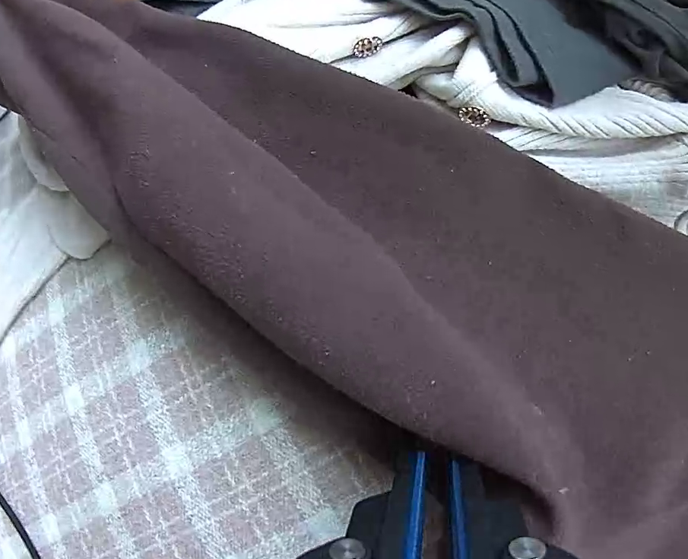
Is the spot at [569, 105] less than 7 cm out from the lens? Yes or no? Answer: No
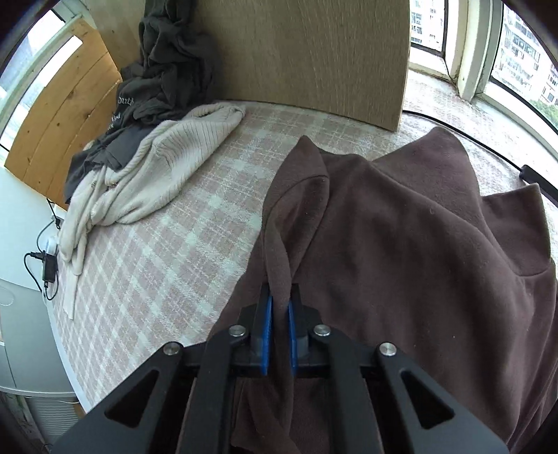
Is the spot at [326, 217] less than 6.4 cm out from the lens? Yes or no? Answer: No
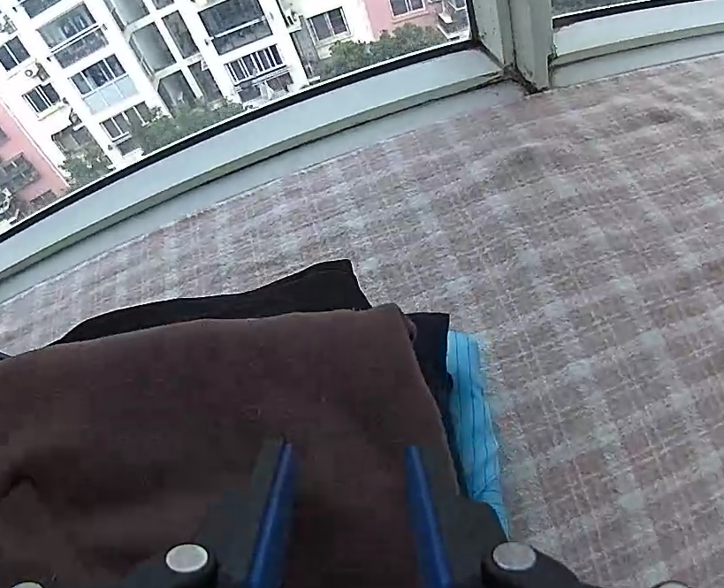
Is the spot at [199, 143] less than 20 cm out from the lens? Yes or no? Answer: No
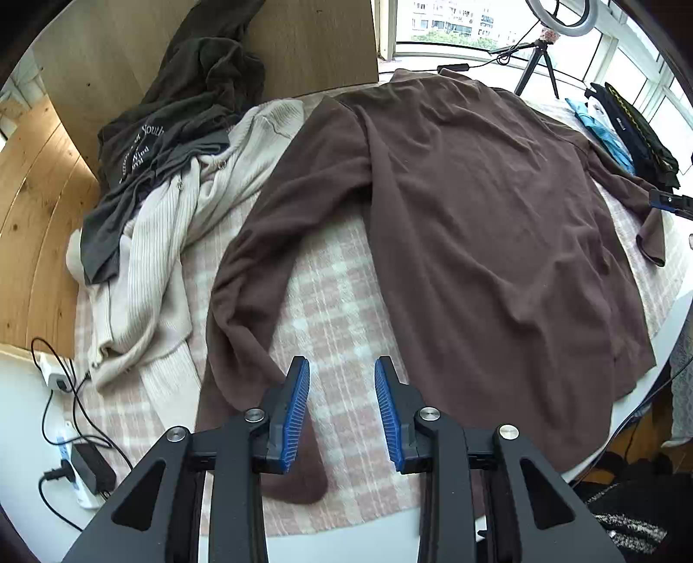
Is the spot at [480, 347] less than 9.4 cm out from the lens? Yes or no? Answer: No
